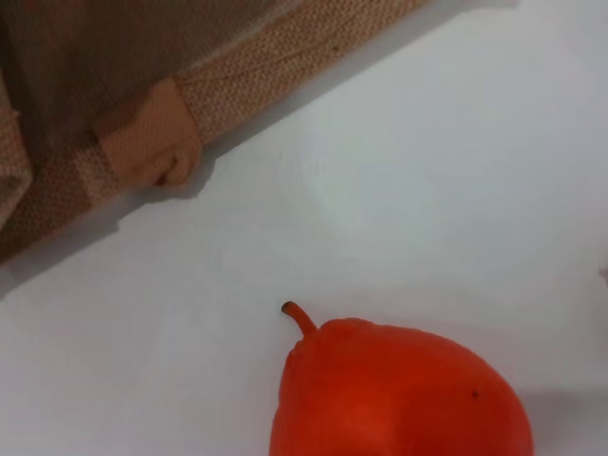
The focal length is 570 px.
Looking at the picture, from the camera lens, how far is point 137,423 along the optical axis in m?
0.227

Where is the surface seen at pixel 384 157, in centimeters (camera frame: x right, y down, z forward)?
(3.1, -3.0, 23.9)

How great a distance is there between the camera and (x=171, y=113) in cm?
23.1

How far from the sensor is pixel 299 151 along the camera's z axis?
9.51 inches

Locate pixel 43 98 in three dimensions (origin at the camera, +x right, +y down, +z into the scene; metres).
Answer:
(-0.108, -0.053, 0.235)

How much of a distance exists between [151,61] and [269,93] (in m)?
0.050

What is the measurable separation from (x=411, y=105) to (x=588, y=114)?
0.071m

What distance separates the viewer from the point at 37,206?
0.751ft

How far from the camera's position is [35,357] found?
0.234 metres

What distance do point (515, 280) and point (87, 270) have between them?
17.3 centimetres

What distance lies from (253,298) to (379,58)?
11.5 centimetres

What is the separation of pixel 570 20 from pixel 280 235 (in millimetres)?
152

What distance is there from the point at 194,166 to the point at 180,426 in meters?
0.102

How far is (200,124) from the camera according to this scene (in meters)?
0.230

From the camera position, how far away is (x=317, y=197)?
0.781ft

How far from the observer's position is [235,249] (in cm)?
23.6

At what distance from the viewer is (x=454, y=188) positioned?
9.26 inches

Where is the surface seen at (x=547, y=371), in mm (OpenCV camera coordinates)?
(90, 54, 221)
